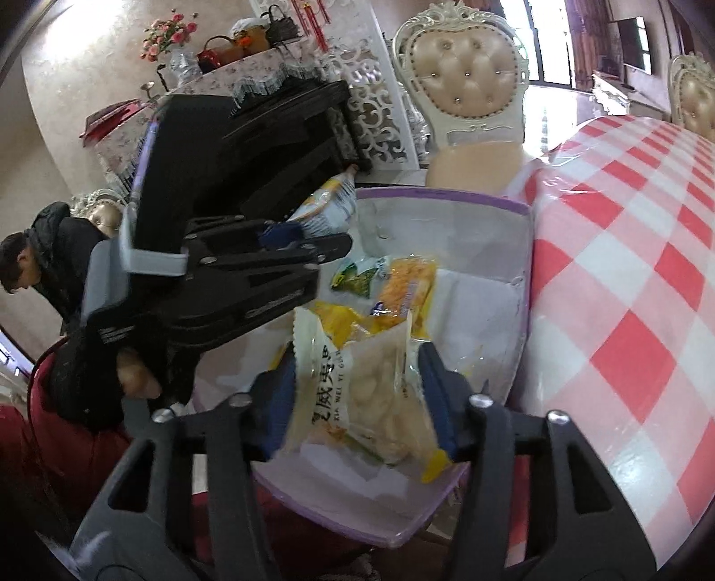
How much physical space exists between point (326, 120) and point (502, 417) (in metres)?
2.036

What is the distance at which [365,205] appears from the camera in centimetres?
28.8

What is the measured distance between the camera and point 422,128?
5.852ft

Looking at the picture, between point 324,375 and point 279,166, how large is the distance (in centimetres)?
147.3

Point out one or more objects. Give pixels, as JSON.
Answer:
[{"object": "pale snack pouch", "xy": [358, 389]}]

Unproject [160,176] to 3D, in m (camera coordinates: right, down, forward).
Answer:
(-0.078, -0.041, 0.080)

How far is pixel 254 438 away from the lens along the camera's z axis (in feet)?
0.206

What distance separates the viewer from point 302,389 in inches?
3.91

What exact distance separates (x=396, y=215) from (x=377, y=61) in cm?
169.9

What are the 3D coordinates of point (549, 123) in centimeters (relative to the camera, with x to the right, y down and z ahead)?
(199.6, -167.7, 201.3)

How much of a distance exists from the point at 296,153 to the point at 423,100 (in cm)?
85.5

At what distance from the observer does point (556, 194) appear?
18.3 centimetres

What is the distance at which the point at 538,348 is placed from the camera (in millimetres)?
115

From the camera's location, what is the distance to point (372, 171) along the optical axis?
2.000m

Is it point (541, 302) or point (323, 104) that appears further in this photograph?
point (323, 104)

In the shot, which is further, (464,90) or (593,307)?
(464,90)

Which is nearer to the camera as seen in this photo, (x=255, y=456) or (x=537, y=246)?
(x=255, y=456)

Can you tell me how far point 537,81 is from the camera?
267.7cm
